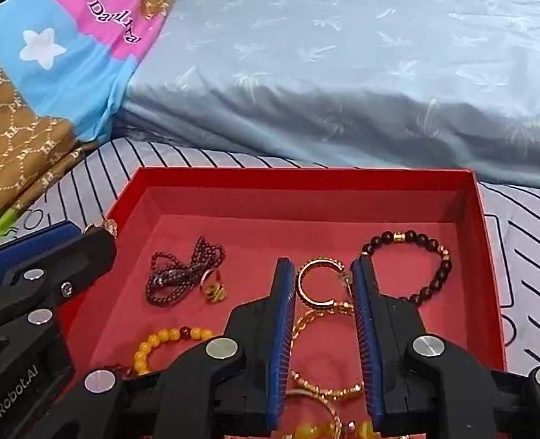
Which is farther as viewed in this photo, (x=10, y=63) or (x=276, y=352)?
(x=10, y=63)

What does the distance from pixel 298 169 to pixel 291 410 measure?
14.8 centimetres

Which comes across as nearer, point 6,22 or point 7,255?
point 7,255

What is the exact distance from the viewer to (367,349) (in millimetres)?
86

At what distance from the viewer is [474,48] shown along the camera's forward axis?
1.180 ft

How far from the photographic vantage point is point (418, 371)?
7.5 cm

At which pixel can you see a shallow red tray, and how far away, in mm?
(296, 179), 264 mm

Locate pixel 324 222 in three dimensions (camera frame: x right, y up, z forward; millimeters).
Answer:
(38, -2, 283)

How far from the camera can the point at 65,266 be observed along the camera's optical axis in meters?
0.125

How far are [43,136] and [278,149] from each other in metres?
0.262

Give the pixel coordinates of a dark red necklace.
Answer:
(180, 265)

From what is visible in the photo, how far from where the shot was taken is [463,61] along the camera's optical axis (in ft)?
1.133

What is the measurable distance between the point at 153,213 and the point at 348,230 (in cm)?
15.3

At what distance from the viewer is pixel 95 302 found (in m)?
0.250

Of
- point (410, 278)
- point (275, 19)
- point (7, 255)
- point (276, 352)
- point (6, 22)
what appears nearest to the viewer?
point (276, 352)

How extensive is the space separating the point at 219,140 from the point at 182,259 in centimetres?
18.0

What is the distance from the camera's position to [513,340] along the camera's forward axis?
19.1cm

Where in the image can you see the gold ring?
[318,281]

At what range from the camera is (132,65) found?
1.502ft

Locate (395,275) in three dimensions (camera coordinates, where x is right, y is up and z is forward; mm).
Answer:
(78, -36, 242)
